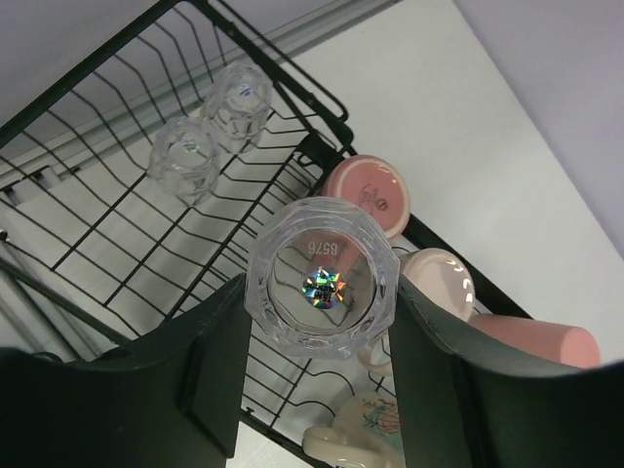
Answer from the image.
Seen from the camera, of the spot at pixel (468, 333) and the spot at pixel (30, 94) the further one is the spot at pixel (30, 94).
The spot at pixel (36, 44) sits 11.9 inches from the camera.
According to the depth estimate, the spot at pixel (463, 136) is 23.3 inches from the camera.
